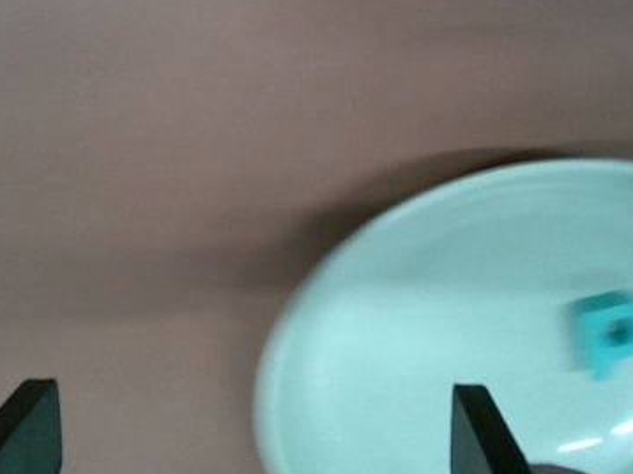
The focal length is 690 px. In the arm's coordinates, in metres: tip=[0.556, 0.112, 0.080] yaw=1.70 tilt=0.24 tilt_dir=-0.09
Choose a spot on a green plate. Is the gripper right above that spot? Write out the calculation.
Green plate: at (444, 308)
Where the gripper would land: (286, 236)
Gap right in the picture: about 0.057 m
Gap up in the picture: about -0.026 m
Picture right, in the arm's axes = (cos(yaw), sin(yaw)) = (cos(1.70), sin(1.70)) = (-0.129, 0.992)
Picture up, in the arm's axes = (-sin(yaw), cos(yaw)) = (-0.992, -0.129)
Move = gap right * picture right + gap up * picture up = 0.057 * (-0.129, 0.992) + (-0.026) * (-0.992, -0.129) = (0.018, 0.060) m
Target = tip + move = (0.556, 0.112) + (0.018, 0.060) = (0.574, 0.172) m
Length of the move = sqrt(0.018^2 + 0.060^2) = 0.063 m
Lined up (within 0.02 m)? 0.063 >= 0.02, so no
